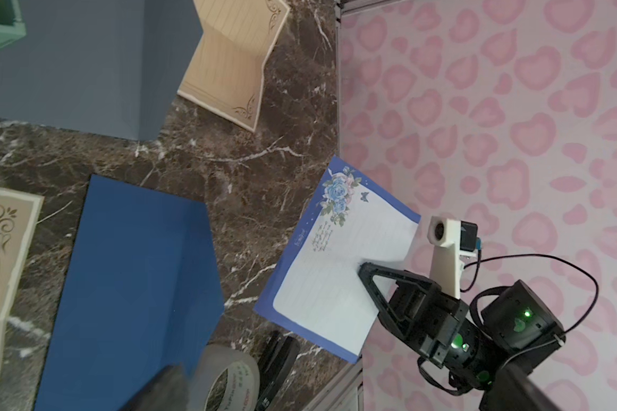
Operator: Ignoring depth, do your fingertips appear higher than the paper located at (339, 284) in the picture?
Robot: no
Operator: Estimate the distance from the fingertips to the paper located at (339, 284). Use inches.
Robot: 10.7 inches
